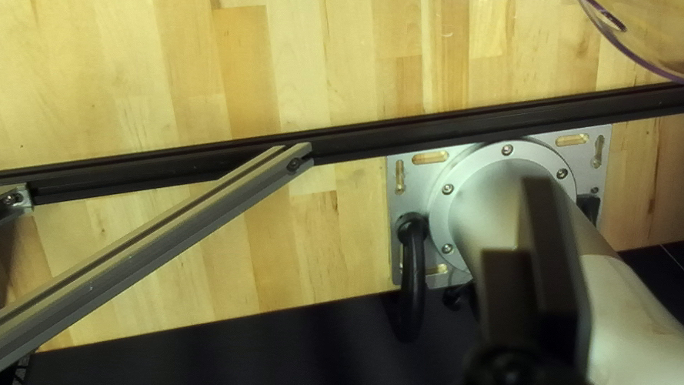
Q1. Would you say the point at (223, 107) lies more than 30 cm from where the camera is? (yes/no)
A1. Yes.

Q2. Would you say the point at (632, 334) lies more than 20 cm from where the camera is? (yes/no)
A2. Yes.

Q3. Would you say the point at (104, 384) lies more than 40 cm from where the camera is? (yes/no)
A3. Yes.

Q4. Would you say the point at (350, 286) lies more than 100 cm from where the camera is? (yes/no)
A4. No.

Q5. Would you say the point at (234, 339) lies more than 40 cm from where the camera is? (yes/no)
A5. Yes.

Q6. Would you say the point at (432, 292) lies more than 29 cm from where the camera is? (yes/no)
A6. Yes.

